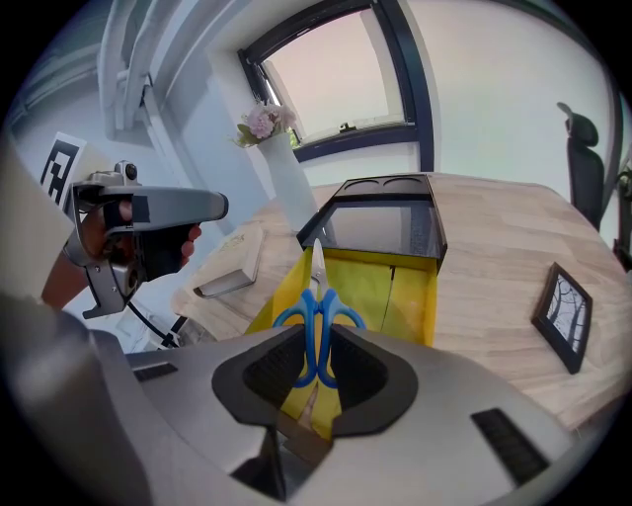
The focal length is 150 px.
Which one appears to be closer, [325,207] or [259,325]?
[259,325]

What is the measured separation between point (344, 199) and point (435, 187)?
33.2cm

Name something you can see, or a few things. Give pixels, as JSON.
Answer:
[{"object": "scissors", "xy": [320, 301]}]

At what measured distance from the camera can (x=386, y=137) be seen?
0.660 m

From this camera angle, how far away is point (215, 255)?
37.0cm

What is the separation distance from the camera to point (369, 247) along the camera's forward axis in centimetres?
18.9

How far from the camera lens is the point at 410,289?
0.183 m

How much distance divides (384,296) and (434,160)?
0.844 metres

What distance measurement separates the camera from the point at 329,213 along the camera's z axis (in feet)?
0.959

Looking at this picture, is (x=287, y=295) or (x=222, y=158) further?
(x=222, y=158)

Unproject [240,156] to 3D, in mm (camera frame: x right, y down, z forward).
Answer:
(-486, -603, 792)

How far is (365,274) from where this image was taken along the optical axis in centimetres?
22.7

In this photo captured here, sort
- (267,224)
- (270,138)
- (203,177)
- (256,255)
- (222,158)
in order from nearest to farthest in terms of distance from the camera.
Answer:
(270,138), (256,255), (267,224), (222,158), (203,177)

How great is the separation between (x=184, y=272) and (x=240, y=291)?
1270mm

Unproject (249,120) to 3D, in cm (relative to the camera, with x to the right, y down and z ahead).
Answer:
(-12.5, -24.3, 20.8)

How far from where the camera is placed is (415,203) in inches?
9.04

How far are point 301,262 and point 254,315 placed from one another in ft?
0.422

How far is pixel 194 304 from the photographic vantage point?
0.313 metres
